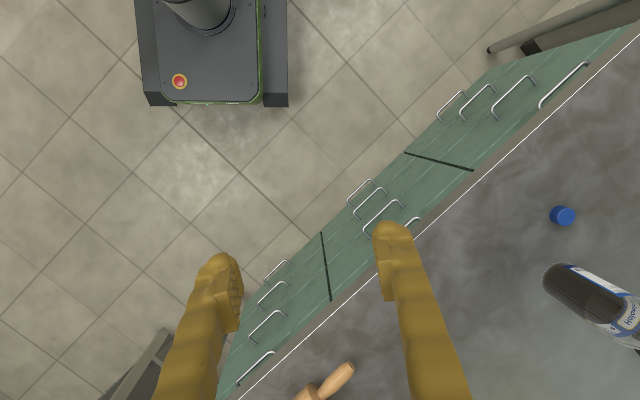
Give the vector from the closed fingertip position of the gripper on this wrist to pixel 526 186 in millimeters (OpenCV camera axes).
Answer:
(339, -52, 377)

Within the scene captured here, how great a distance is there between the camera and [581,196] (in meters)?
0.556

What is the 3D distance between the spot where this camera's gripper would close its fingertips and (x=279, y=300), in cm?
97.7

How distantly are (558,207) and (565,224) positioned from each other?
0.029m

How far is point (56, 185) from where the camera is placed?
1381mm

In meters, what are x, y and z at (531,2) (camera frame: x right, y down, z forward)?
(0.815, -0.761, 1.310)

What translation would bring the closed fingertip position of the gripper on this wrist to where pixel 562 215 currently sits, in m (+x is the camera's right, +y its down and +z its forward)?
(0.393, -0.006, 0.372)

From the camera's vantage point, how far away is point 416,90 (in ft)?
4.466

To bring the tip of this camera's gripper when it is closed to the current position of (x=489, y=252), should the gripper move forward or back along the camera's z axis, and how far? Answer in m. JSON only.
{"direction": "forward", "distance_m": 0.399}

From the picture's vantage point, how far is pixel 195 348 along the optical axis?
0.333 feet

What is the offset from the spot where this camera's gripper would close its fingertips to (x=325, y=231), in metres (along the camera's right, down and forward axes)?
(0.027, 0.089, 1.117)

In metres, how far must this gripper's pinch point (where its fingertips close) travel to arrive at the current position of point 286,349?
0.504

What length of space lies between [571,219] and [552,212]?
0.028 metres

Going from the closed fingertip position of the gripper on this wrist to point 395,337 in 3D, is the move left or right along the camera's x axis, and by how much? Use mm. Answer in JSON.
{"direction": "right", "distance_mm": 139}

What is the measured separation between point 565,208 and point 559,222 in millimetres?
24

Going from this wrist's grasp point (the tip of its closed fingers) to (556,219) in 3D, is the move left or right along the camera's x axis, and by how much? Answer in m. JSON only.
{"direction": "right", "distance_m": 0.386}

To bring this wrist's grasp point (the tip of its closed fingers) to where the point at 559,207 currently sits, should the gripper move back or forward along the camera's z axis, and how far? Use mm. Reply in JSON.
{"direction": "forward", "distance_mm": 379}

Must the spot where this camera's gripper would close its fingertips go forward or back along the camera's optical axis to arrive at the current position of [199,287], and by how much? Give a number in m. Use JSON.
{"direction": "back", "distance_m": 0.024}

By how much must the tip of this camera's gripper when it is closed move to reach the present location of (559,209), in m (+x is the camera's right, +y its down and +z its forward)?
(0.391, -0.015, 0.375)

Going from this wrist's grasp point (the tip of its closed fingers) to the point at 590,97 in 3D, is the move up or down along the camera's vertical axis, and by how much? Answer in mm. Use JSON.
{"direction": "up", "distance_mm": 188}
